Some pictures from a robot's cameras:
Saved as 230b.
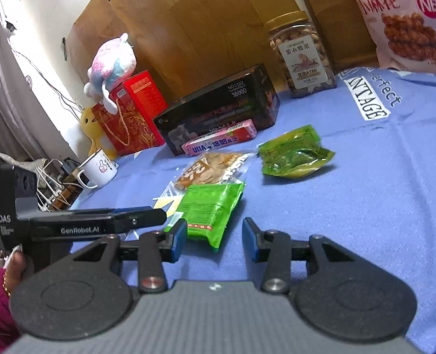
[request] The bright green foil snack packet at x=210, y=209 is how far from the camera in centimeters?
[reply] approx. 16.7 cm
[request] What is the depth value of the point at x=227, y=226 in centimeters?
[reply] approx. 17.6 cm
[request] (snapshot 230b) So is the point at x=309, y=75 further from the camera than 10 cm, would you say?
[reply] yes
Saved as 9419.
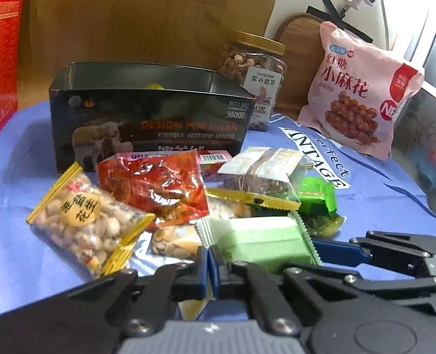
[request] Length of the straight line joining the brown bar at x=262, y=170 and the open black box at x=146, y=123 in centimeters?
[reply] approx. 11.1 cm
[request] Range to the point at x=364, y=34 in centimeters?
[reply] approx. 44.7 cm
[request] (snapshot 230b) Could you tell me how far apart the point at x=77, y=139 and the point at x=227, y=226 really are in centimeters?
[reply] approx. 83.5 cm
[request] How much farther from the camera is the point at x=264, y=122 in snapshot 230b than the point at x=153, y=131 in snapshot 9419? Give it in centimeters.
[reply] 6.6 cm
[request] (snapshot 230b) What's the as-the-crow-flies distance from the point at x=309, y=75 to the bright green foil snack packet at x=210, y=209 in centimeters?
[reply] approx. 29.4 cm
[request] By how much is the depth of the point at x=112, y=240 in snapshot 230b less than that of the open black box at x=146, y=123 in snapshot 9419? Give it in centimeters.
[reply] 12.8 cm
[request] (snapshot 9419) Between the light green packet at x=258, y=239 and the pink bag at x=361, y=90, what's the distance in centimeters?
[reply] approx. 39.4 cm
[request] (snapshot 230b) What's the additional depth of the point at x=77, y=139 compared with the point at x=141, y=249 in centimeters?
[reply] approx. 63.8 cm
